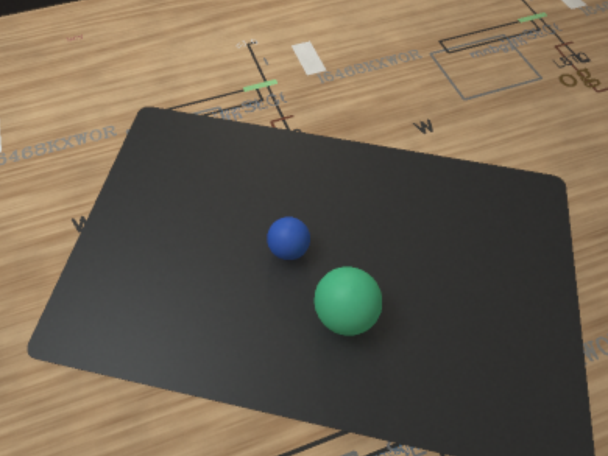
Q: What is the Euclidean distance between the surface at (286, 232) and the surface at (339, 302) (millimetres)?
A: 82
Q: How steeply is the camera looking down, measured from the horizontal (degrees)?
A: 61
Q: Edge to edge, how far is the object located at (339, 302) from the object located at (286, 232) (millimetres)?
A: 32
